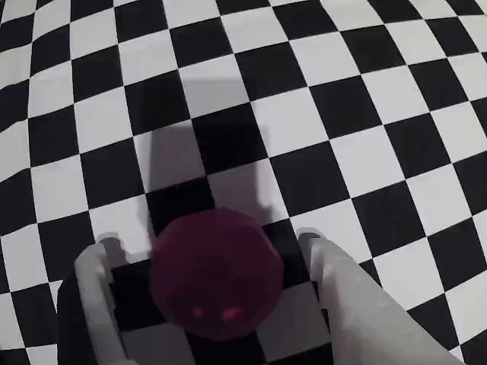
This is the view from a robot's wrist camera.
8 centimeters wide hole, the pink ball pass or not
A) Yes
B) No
A) Yes
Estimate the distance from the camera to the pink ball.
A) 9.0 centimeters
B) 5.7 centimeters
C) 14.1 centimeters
A) 9.0 centimeters
